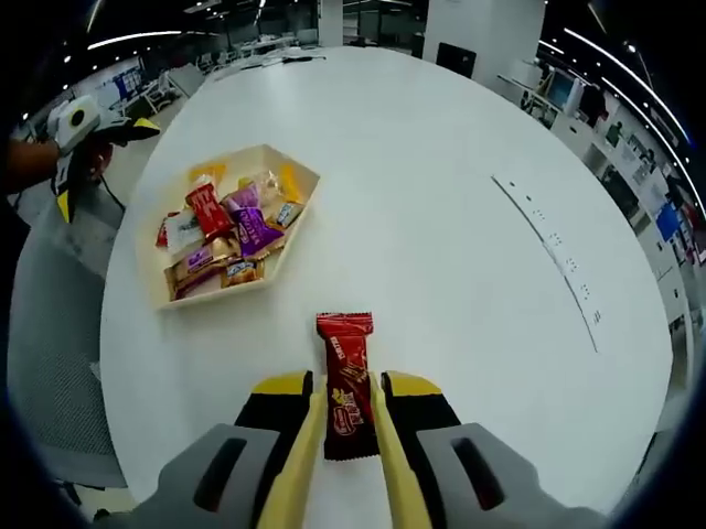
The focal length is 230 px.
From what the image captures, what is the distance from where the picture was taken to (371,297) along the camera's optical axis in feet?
0.620

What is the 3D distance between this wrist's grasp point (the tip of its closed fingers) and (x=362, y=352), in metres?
0.016

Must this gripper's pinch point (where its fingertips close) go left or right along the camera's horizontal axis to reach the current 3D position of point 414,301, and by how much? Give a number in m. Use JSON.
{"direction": "right", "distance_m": 0.043}

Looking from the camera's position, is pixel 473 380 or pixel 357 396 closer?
pixel 357 396

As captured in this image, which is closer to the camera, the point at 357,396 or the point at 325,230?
the point at 357,396

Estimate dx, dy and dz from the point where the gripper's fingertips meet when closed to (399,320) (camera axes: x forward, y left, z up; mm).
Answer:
(52, -29, 16)

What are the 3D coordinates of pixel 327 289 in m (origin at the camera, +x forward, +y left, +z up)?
(0.192, 0.018, -0.015)

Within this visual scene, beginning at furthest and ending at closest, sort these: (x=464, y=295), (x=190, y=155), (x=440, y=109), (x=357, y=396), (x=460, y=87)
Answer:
1. (x=460, y=87)
2. (x=440, y=109)
3. (x=190, y=155)
4. (x=464, y=295)
5. (x=357, y=396)

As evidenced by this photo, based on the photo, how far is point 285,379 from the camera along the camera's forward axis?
0.092 m

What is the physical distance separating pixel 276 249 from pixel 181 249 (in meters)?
0.104

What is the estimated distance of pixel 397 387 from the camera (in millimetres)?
87

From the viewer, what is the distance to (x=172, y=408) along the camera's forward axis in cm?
13.3

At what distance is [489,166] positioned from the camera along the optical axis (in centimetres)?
29.2

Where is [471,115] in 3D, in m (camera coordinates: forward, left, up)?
(0.406, -0.291, 0.370)

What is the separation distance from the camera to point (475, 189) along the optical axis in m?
0.260

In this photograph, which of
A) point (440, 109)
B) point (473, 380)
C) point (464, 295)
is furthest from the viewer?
point (440, 109)

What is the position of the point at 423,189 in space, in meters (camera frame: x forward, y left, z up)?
(0.254, -0.087, 0.097)

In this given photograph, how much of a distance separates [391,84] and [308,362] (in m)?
0.681

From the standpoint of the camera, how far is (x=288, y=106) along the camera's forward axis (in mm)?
387

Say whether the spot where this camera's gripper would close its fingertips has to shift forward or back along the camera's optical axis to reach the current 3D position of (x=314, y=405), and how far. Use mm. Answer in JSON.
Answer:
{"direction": "back", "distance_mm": 50}

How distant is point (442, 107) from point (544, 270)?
429mm

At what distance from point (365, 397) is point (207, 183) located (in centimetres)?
26.5

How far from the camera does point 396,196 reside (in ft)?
0.807

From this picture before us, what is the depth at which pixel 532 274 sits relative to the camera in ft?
0.654

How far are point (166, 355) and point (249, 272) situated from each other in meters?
0.119

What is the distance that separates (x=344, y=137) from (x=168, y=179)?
30.2 centimetres

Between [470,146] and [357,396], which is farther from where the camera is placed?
[470,146]
